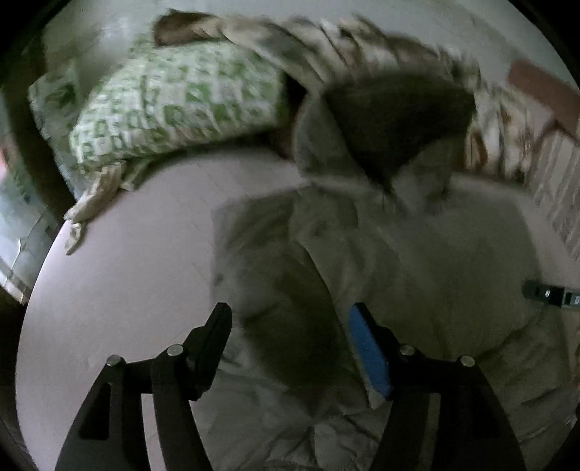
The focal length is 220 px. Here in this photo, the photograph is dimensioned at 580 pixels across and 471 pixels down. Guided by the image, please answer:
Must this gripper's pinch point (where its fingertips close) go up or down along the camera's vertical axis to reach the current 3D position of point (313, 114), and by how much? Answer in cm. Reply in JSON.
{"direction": "up", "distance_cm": 19.1}

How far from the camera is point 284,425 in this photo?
126mm

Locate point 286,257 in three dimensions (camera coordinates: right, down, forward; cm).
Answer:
(-0.2, 0.7, 19.6)

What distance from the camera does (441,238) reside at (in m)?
0.250

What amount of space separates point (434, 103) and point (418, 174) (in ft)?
0.427

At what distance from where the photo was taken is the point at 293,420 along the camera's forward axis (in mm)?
128

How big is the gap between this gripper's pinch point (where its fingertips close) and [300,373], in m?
0.063

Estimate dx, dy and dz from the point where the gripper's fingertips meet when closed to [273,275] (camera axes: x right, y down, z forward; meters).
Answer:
(-0.012, -0.013, 0.055)

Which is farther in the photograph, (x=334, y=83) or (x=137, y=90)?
(x=137, y=90)

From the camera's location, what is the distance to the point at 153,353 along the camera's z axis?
0.185 meters

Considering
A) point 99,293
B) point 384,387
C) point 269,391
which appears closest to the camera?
point 384,387

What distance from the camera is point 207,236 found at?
0.285 metres

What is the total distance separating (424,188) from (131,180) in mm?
530

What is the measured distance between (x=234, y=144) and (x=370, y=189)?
306 mm

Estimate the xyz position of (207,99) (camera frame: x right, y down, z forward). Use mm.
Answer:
(-125, -231, 272)

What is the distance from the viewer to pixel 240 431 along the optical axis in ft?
0.394

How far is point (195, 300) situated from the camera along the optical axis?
0.746 feet

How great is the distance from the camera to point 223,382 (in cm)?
14.8

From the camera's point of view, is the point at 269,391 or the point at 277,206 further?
the point at 277,206

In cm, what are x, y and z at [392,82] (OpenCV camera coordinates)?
(11.3, -18.2, 17.4)

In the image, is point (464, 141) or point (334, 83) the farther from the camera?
point (464, 141)

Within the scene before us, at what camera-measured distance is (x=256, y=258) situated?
0.634 feet

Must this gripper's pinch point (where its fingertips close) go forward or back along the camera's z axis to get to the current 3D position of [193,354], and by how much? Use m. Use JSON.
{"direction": "back", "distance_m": 0.059}

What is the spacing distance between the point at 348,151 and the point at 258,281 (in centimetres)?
21.3

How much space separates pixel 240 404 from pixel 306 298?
10.1cm

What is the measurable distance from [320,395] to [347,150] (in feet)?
0.923

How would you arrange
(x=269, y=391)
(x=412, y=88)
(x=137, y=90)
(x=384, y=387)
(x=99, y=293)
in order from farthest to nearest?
(x=137, y=90) → (x=99, y=293) → (x=412, y=88) → (x=269, y=391) → (x=384, y=387)
